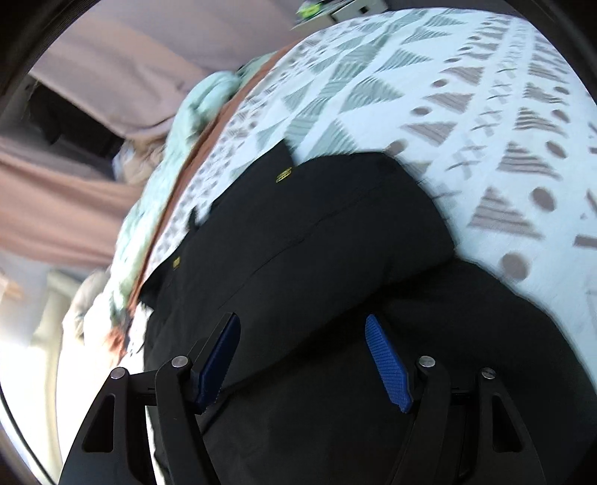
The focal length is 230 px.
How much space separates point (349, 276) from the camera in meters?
0.129

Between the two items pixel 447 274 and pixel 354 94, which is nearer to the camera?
pixel 447 274

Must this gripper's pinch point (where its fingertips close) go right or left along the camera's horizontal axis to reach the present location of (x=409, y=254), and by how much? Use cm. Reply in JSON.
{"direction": "right", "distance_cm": 5.7}

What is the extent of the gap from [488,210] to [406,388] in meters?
0.106

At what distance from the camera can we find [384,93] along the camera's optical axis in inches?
7.07

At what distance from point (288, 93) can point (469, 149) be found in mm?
333

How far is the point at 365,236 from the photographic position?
13.2cm

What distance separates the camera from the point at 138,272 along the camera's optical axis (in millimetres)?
743

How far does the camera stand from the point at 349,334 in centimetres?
13.3

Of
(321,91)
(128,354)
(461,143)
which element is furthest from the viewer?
(128,354)

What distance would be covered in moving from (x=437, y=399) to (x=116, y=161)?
65.84 inches

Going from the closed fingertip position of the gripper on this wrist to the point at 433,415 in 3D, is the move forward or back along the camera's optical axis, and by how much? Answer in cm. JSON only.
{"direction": "back", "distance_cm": 8.4}

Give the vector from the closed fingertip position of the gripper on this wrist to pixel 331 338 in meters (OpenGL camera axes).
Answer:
(0.018, -0.016, -0.011)

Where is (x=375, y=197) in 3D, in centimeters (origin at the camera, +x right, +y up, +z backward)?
(4.7, 3.7, -13.9)

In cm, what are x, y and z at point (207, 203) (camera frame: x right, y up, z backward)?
(-17.4, 9.7, -39.2)

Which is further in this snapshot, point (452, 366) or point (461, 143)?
point (461, 143)

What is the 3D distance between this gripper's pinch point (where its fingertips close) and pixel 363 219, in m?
0.070

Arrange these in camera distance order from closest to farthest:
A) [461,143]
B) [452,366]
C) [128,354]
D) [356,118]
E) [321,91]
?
[452,366], [461,143], [356,118], [321,91], [128,354]

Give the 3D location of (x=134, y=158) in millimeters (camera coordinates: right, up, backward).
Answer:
(-955, 555, -963)

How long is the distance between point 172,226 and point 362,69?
1.721ft

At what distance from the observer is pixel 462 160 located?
0.114m

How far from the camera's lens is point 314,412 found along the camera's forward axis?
4.91 inches

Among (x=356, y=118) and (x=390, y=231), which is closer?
(x=390, y=231)

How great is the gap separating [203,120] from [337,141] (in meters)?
0.726

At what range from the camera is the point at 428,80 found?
14.6 cm

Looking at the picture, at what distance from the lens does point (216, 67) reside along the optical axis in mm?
881

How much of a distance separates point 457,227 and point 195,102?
37.08 inches
